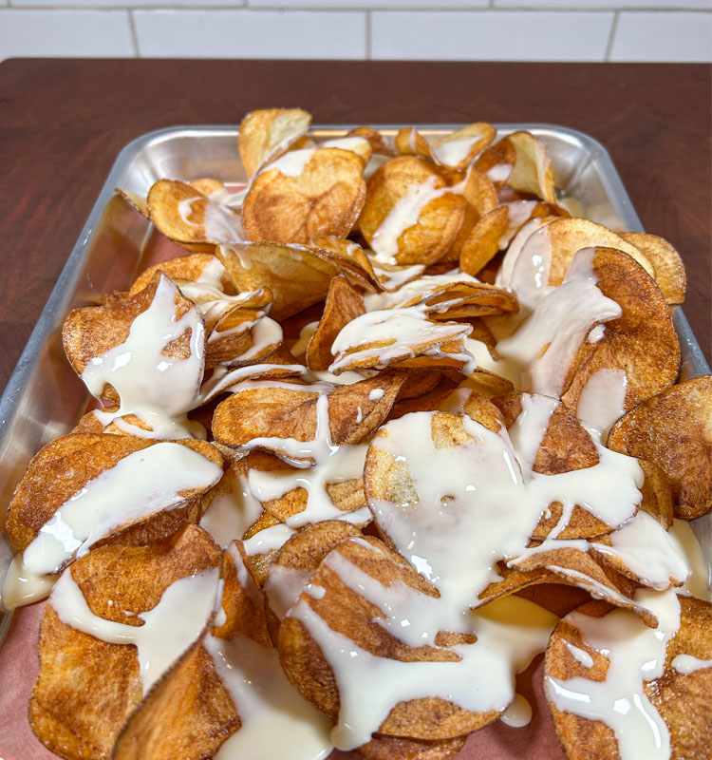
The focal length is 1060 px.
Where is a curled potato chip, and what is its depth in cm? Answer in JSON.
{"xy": [372, 641], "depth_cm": 29.2}
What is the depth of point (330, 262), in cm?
35.2
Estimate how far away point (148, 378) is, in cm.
33.8
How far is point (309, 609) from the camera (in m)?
0.288
